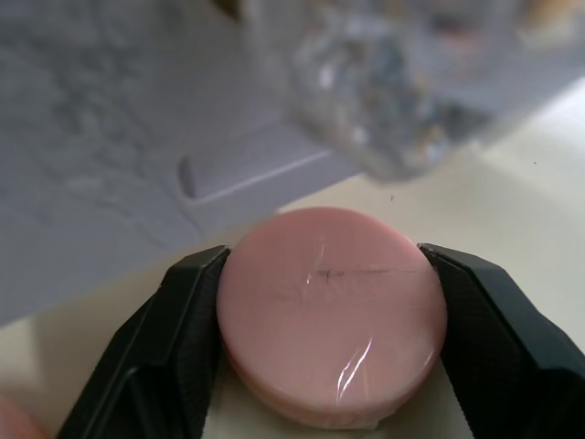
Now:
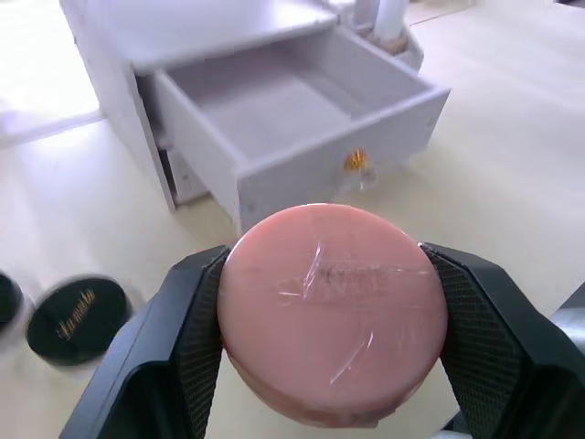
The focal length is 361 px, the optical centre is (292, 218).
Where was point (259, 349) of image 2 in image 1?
moved
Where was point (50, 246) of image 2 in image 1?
out of view
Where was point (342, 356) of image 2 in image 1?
moved
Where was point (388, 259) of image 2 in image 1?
moved
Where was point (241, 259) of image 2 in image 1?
moved
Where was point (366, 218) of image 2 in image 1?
moved
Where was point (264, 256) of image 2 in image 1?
moved
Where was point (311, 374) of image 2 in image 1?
moved
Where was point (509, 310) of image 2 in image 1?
on the gripper
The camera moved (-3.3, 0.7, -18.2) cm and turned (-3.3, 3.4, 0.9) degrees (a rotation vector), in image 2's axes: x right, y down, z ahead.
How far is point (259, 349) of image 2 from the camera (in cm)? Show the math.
Match in image 1: it moved, so can't triangulate
Estimated depth ≈ 7.1 cm
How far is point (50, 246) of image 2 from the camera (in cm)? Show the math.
Match in image 1: out of view, so can't triangulate
Estimated depth ≈ 25.6 cm
